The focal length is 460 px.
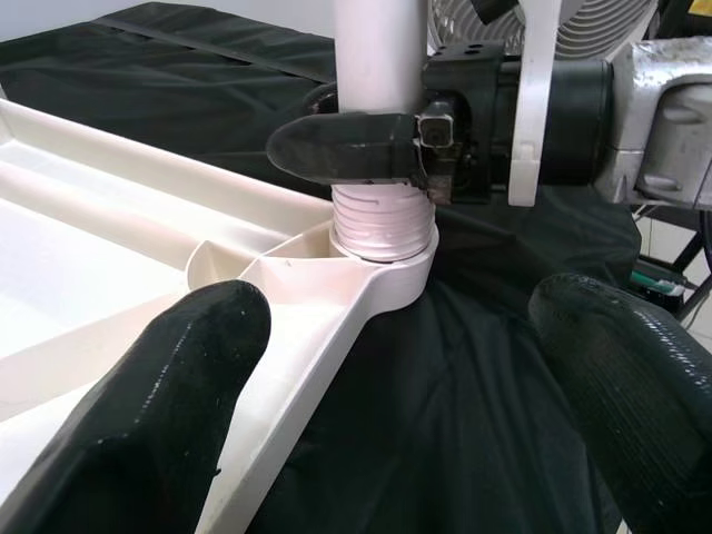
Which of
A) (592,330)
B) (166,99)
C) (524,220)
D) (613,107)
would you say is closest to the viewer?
(592,330)

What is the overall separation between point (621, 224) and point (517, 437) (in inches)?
7.28

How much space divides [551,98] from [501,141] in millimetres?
20

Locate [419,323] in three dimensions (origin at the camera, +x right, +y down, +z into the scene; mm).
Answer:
(31, 30, 235)

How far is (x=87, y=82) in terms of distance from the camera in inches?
18.26

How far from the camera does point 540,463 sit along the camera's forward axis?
18.4 cm

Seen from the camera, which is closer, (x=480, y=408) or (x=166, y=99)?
(x=480, y=408)

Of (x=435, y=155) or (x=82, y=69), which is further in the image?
(x=82, y=69)

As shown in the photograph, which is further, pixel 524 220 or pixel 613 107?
pixel 524 220

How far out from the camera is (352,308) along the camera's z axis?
19.7 cm

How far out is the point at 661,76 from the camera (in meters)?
0.134

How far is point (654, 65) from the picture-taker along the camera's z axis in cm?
13.6

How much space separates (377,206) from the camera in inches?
7.72

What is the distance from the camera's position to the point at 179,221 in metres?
0.261

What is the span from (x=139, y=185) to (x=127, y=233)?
41mm

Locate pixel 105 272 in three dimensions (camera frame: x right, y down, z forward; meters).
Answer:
(-0.138, 0.004, 0.243)

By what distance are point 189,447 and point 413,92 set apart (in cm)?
15.2

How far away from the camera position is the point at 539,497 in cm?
17.4

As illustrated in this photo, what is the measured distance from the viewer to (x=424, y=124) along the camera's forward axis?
0.494 feet

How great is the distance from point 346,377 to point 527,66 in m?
0.148

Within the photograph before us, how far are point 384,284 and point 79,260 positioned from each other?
0.171 metres

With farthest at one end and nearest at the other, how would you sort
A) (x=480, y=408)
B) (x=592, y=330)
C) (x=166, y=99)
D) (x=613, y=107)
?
(x=166, y=99)
(x=480, y=408)
(x=613, y=107)
(x=592, y=330)

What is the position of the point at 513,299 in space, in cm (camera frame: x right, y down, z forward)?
(8.4, 1.9, 24.7)
